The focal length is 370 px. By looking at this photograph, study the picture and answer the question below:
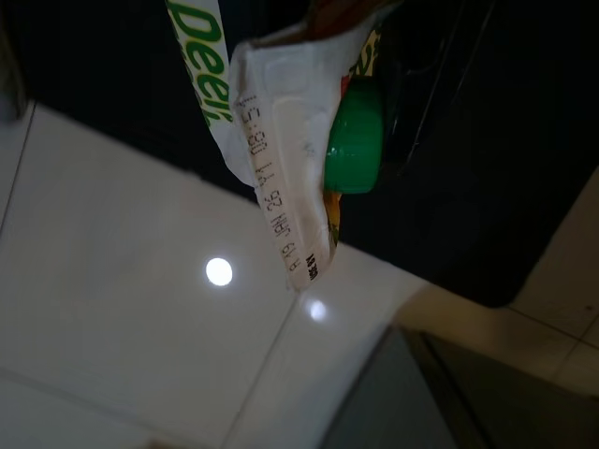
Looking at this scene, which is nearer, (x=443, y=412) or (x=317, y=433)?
(x=443, y=412)

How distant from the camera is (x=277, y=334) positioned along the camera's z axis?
0.785m

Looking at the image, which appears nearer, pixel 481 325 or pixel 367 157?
pixel 367 157

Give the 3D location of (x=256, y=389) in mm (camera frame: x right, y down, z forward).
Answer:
(-95, 352, 818)

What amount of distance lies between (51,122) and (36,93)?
0.171 feet

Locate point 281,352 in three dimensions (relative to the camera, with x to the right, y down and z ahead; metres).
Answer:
(-0.040, 0.262, 0.797)

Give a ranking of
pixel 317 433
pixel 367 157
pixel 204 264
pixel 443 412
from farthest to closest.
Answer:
pixel 317 433 > pixel 204 264 > pixel 443 412 > pixel 367 157

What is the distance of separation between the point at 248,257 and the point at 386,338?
34.4 centimetres

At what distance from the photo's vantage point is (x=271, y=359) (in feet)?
2.625

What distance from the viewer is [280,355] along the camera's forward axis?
79.9 cm

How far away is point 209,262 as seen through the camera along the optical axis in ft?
2.402

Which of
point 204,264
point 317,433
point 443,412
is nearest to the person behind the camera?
point 443,412

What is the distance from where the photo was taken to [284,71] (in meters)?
0.071

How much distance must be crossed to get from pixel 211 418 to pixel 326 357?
11.66 inches

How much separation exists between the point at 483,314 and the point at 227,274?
0.557 m

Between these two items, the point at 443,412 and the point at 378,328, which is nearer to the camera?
the point at 443,412

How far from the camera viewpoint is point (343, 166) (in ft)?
0.256

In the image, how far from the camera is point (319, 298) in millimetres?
766

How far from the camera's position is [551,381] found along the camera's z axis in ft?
2.754

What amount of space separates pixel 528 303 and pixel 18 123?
3.569 ft

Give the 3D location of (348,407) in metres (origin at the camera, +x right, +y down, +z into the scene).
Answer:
(0.104, 0.379, 0.790)

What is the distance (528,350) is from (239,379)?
25.71 inches

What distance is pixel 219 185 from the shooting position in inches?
27.23
